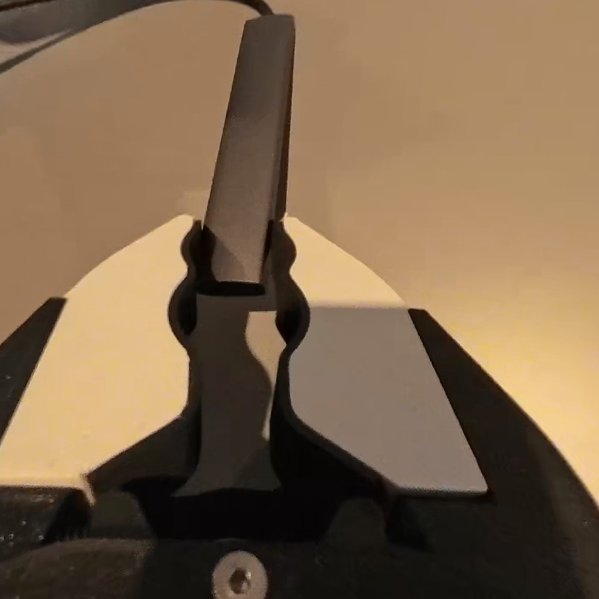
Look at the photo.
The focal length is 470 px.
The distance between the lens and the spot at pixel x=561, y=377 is 6 in.
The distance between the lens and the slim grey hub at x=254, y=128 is 6 in.
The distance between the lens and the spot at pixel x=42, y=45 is 9 in.
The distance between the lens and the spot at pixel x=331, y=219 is 7 in.
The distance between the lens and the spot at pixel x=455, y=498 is 3 in.
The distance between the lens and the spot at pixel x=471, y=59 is 7 in.
